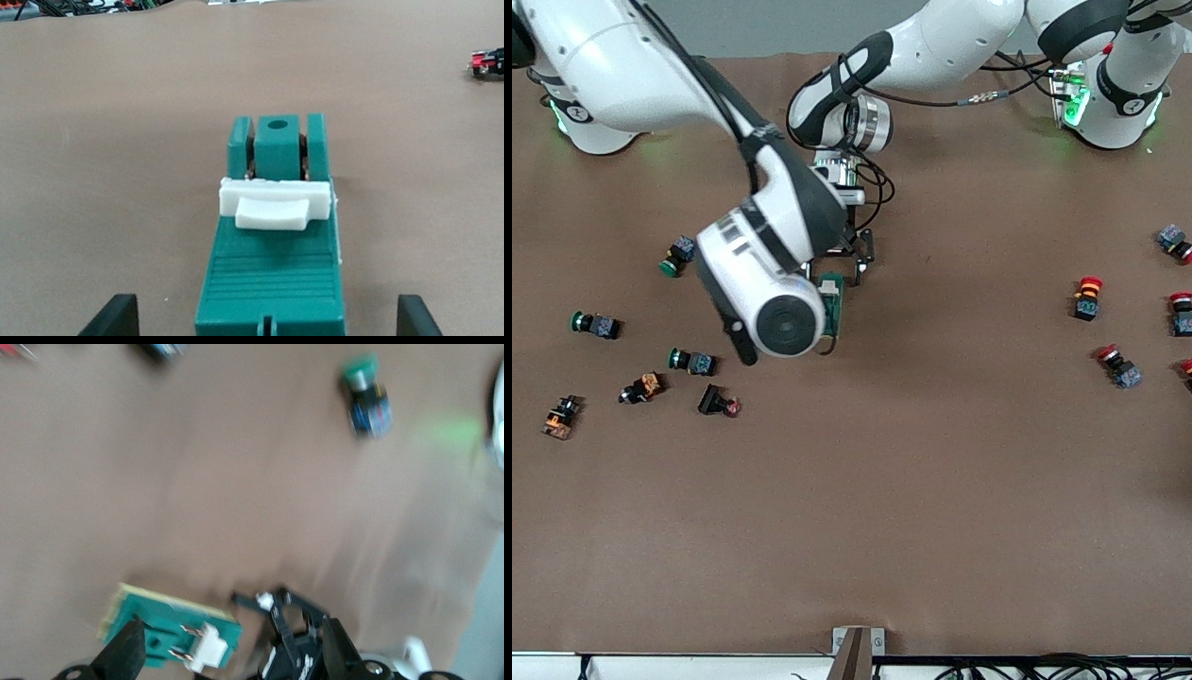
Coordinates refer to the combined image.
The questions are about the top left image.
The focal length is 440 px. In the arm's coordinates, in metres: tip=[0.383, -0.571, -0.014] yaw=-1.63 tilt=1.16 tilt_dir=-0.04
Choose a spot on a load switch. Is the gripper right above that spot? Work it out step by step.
Load switch: pixel (275, 242)
Where the gripper would land: (267, 321)
Offset right in the image ≈ 0.007 m
Offset up in the image ≈ 0.004 m
Image right, in the arm's axes = (cos(yaw), sin(yaw)) = (cos(-1.63), sin(-1.63)) = (-0.059, -0.998)
Image up, in the arm's axes = (-sin(yaw), cos(yaw)) = (0.998, -0.059)
Move = offset right × image right + offset up × image up = 0.007 × (-0.059, -0.998) + 0.004 × (0.998, -0.059) = (0.004, -0.007) m
Goal = tip + move = (0.383, -0.571) + (0.004, -0.007) = (0.387, -0.578) m
Distance to move = √(0.004² + (-0.007)²) = 0.008 m
Lined up (within 0.02 m)? 0.008 < 0.02, so yes
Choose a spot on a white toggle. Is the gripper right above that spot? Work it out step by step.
White toggle: pixel (275, 203)
Where the gripper would land: (267, 321)
Offset right in the image ≈ 0.007 m
Offset up in the image ≈ 0.018 m
Image right, in the arm's axes = (cos(yaw), sin(yaw)) = (cos(-1.63), sin(-1.63)) = (-0.059, -0.998)
Image up, in the arm's axes = (-sin(yaw), cos(yaw)) = (0.998, -0.059)
Move = offset right × image right + offset up × image up = 0.007 × (-0.059, -0.998) + 0.018 × (0.998, -0.059) = (0.018, -0.008) m
Goal = tip + move = (0.383, -0.571) + (0.018, -0.008) = (0.401, -0.579) m
Distance to move = √(0.018² + (-0.008)²) = 0.01970 m
Lined up (within 0.02 m)? 0.01970 < 0.02, so yes
